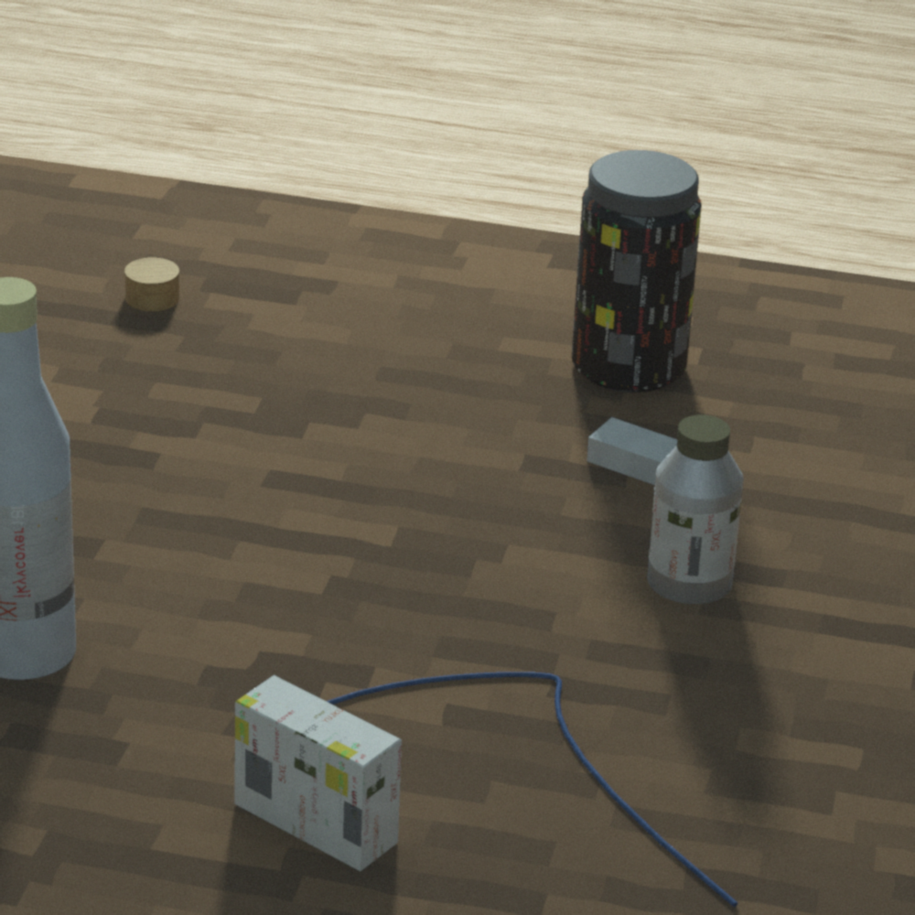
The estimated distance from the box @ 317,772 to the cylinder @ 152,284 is 2 feet.
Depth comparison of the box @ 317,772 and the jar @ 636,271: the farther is the jar.
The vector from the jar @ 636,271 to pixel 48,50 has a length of 8 feet.
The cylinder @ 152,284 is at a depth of 7 feet.
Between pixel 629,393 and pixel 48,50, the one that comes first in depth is pixel 629,393.
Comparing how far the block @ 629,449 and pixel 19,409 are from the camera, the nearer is pixel 19,409.
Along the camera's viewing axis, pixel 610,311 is 6 feet out.
